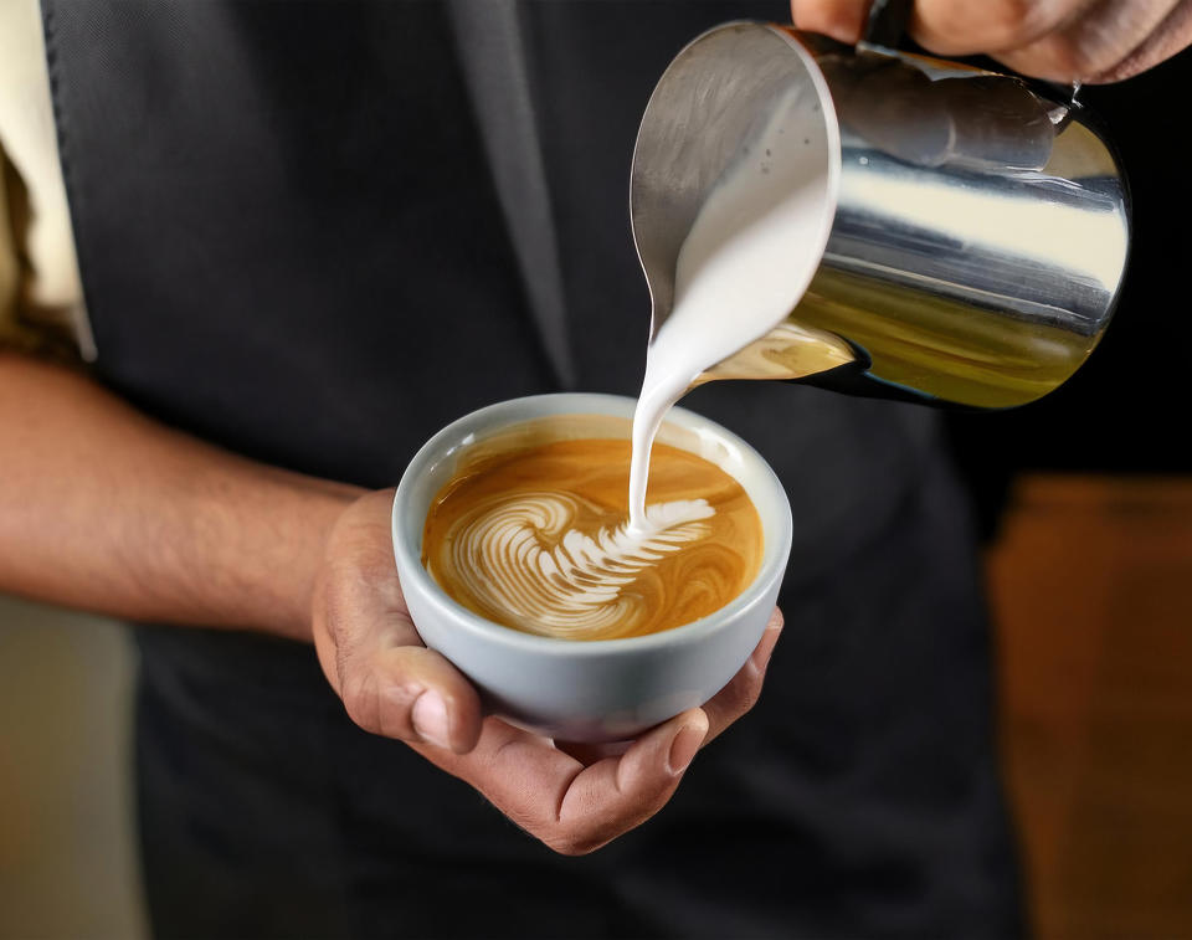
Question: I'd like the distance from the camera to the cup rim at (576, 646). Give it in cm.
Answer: I'd say 40.6 centimetres.

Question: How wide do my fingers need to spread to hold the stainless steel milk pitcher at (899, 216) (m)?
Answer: Close to 0.087 metres.

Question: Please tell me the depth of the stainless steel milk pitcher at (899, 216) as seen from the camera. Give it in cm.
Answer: Estimated at 40.1 centimetres.

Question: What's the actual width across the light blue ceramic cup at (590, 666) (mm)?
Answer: That'd be about 95 millimetres.

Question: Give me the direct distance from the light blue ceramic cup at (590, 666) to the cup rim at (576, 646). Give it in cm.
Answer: Estimated: 0.6 centimetres.

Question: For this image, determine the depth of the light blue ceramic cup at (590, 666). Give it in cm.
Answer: The light blue ceramic cup at (590, 666) sits about 40.7 centimetres away.

